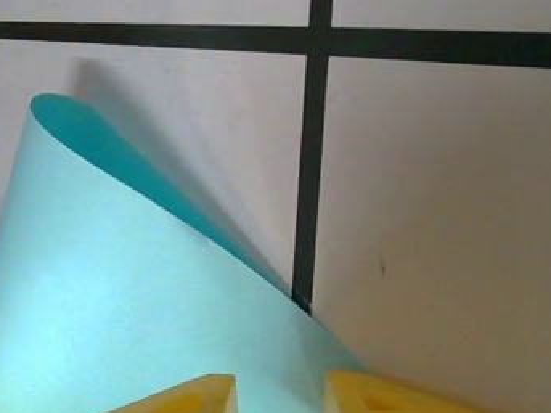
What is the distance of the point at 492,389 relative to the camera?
3.17 inches

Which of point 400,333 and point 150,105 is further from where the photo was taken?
point 150,105

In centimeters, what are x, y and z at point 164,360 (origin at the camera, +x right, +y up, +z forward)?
(-2.0, -2.8, 11.6)

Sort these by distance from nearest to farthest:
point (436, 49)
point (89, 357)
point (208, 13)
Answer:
point (436, 49)
point (208, 13)
point (89, 357)

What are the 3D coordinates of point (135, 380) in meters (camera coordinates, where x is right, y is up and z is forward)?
(-0.026, -0.033, 0.121)

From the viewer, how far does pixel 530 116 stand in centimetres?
7.2

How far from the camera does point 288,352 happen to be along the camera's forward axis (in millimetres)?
100

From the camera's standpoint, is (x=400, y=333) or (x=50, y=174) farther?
(x=50, y=174)

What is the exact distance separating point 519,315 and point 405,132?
0.087ft

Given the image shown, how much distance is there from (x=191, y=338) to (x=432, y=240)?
49mm

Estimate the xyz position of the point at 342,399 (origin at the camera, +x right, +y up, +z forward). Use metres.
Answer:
(0.009, -0.024, 0.082)

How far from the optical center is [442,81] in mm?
78

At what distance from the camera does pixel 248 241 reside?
104 mm

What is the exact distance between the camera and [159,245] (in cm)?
11.2

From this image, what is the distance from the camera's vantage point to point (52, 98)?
0.412ft

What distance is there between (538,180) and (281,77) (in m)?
0.040

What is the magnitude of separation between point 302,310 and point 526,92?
0.046 meters

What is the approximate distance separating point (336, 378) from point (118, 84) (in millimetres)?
69

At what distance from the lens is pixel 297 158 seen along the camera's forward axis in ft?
0.310

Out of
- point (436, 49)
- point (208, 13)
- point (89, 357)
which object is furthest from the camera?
point (89, 357)

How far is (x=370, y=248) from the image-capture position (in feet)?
0.291

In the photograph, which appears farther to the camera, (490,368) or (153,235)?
(153,235)

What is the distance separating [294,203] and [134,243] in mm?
35
